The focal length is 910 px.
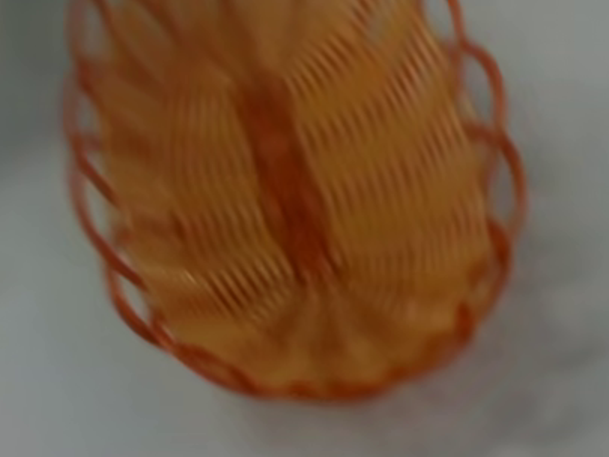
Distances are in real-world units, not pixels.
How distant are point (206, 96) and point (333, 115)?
0.043m

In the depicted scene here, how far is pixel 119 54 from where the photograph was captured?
292mm

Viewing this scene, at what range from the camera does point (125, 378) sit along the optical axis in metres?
0.280

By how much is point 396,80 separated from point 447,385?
0.321ft

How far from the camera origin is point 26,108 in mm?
326

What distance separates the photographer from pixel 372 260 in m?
0.280

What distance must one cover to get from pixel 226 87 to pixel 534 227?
4.38 inches

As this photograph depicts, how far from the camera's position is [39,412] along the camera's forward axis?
27.6 centimetres

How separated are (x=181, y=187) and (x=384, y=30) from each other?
83mm

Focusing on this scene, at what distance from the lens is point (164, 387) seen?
278mm

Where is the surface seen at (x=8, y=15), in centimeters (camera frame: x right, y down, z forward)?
(-11.2, -8.0, 34.4)

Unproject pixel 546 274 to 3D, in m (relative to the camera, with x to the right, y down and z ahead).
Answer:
(0.076, 0.014, 0.289)

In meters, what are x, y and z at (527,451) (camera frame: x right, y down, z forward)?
(0.064, 0.064, 0.264)

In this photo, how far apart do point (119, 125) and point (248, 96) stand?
4.8cm

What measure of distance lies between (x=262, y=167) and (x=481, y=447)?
4.36 inches

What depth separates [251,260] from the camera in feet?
0.923

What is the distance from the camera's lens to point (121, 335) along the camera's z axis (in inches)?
11.26

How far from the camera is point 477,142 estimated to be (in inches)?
10.65
